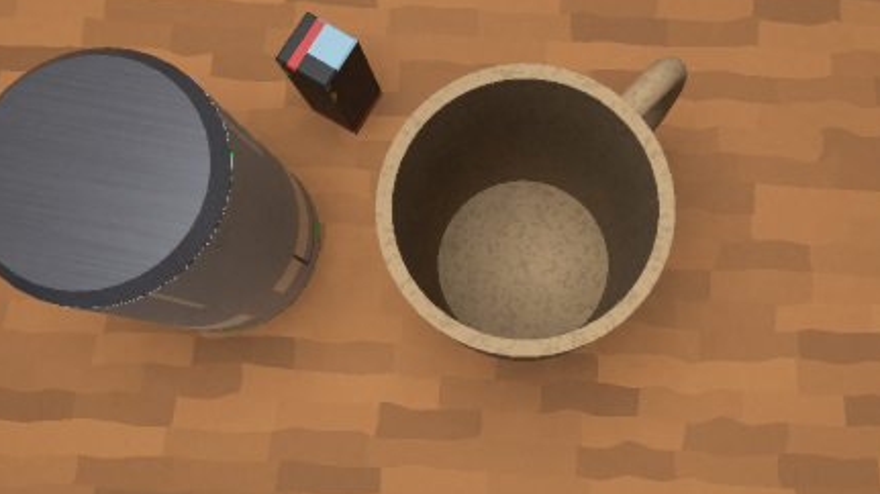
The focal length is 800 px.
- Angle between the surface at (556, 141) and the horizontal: 89 degrees
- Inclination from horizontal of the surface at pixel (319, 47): 0 degrees
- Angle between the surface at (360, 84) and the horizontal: 90 degrees
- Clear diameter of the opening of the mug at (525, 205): 0.073 metres
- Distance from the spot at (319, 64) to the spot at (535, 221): 0.103 metres
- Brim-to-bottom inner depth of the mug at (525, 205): 0.105 metres
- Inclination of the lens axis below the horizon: 79 degrees
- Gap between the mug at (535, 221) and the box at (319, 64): 0.047 metres
